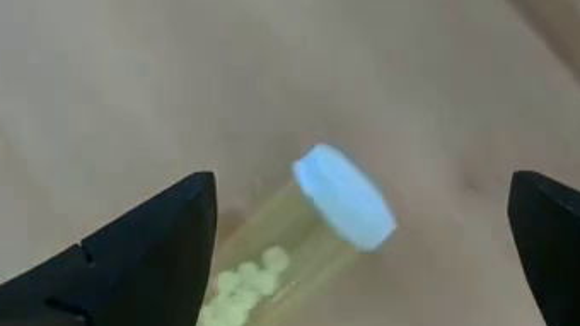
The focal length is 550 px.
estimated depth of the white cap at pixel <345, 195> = 0.136 meters.
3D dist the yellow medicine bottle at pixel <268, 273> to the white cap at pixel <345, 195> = 0.033 meters.
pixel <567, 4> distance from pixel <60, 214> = 0.150 meters.
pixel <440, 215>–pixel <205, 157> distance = 0.065 meters.
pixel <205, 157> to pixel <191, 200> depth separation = 0.062 meters.
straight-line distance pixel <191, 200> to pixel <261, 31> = 0.069 meters.
